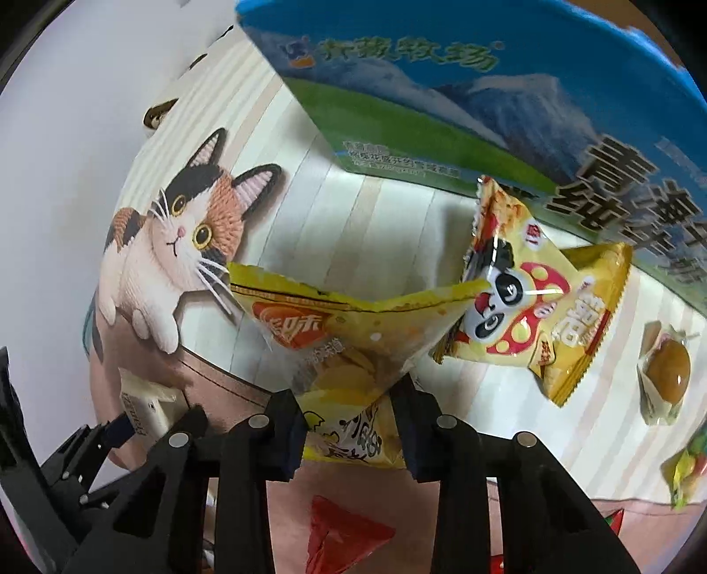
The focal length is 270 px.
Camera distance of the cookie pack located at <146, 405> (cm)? 11.9 cm
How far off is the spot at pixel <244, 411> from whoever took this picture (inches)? 5.7 in
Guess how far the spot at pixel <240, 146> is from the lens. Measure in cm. 14.7 cm
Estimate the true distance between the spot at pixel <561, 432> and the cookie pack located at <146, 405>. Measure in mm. 229 mm
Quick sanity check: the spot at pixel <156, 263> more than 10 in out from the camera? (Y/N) N
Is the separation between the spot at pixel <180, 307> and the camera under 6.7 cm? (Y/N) N
